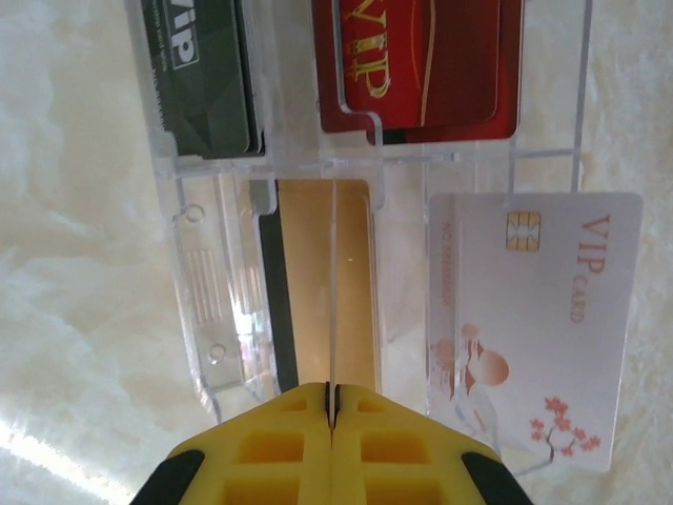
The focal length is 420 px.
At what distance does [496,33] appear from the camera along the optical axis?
0.094 meters

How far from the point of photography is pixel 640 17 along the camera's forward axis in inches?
9.57

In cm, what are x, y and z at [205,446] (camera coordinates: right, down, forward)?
(-1.9, 3.0, 6.4)

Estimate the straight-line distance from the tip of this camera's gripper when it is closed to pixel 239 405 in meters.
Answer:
0.114

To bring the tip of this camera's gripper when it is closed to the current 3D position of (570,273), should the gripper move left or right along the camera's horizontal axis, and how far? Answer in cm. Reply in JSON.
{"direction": "right", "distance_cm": 6.6}

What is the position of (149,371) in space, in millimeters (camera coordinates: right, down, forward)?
(-76, 49, 173)

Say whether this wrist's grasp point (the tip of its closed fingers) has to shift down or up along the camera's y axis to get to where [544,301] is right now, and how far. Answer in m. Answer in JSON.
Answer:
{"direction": "up", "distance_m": 0.021}

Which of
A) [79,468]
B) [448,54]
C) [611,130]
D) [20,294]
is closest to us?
[448,54]

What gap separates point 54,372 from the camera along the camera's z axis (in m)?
0.159

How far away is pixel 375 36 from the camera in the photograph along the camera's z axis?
0.355 feet

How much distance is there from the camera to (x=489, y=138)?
10.2 cm

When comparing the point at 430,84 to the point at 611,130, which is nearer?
the point at 430,84

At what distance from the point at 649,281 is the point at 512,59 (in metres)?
0.295

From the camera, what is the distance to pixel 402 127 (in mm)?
113

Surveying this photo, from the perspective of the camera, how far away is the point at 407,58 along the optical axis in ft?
0.344

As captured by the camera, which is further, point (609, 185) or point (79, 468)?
point (609, 185)

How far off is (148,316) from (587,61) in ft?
0.879

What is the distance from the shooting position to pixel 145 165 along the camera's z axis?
6.13 inches

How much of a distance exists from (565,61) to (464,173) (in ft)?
0.293

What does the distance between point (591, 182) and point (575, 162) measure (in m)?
0.022

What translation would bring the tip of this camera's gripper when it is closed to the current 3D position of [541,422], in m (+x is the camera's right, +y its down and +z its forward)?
(0.066, 0.018, 0.035)

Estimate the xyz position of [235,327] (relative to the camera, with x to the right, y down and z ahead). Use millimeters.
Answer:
(-42, 32, 184)

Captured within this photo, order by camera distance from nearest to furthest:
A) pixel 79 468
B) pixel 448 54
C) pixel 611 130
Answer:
1. pixel 448 54
2. pixel 79 468
3. pixel 611 130

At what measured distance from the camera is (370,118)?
115 millimetres

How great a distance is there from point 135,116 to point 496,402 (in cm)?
16.1

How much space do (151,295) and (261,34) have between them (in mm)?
113

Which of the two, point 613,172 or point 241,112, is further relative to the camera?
point 613,172
